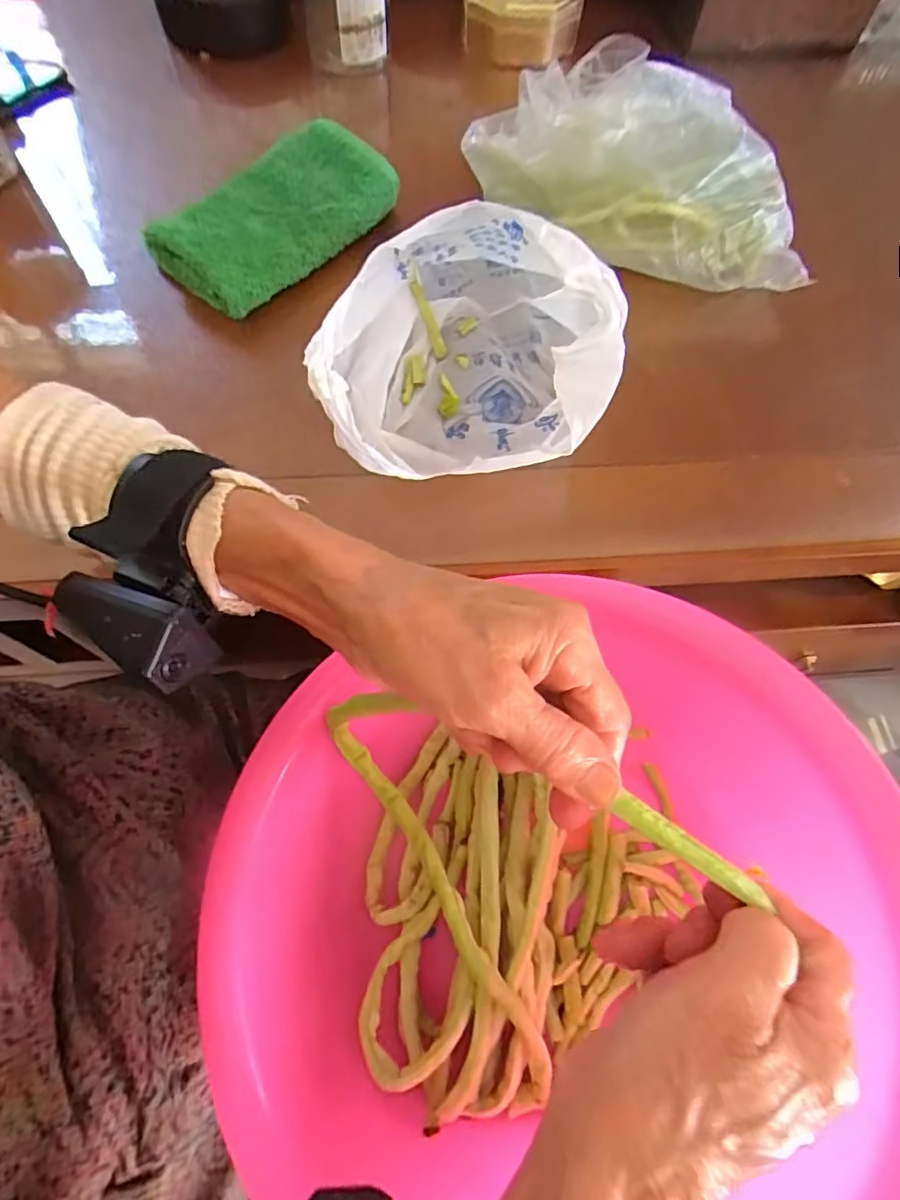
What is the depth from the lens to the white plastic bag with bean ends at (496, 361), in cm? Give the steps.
Edge pixels: (304, 351), (625, 351)
True size across the line of sight ≈ 20.7 cm
Size in pixels = 625 - 304 = 321 px
Focal length ≈ 590 px
Distance from the camera = focal length · true size / size in pixels = 590 · 20.7 / 321 = 38.0 cm
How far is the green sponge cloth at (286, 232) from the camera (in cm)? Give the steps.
Edge pixels: (175, 285), (378, 151)
True size across the line of sight ≈ 19.5 cm
Size in pixels = √((378 - 175)² + (285 - 151)²) = 243 px
Distance from the camera = focal length · true size / size in pixels = 590 · 19.5 / 243 = 47.3 cm
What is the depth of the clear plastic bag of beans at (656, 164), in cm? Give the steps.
Edge pixels: (484, 117), (803, 286)
True size across the line of sight ≈ 29.2 cm
Size in pixels = √((803 - 484)² + (286 - 117)²) = 361 px
Distance from the camera = focal length · true size / size in pixels = 590 · 29.2 / 361 = 47.7 cm
